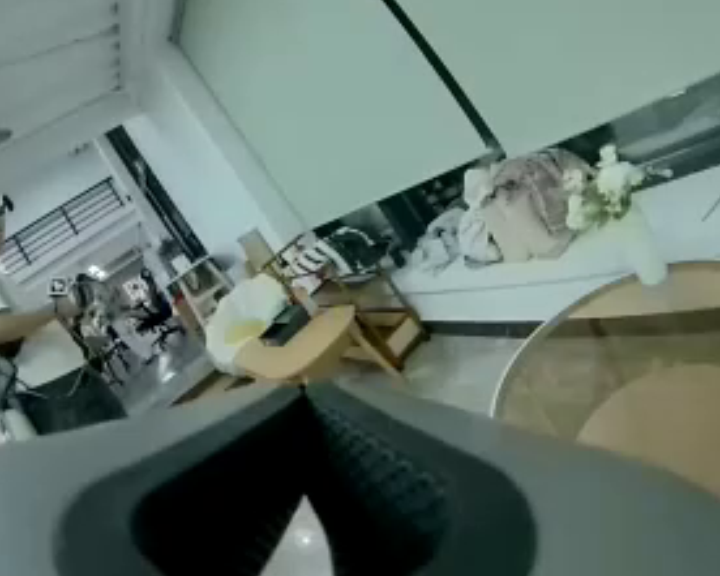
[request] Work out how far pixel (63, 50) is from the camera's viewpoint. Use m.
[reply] 2.07
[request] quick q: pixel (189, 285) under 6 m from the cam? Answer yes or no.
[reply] yes
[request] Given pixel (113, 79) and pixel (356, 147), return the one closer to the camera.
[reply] pixel (356, 147)
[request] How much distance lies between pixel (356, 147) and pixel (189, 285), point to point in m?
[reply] 2.88
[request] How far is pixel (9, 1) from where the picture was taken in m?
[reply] 1.32
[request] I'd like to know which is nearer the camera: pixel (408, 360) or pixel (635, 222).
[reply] pixel (635, 222)
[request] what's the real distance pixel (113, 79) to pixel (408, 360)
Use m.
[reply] 3.56
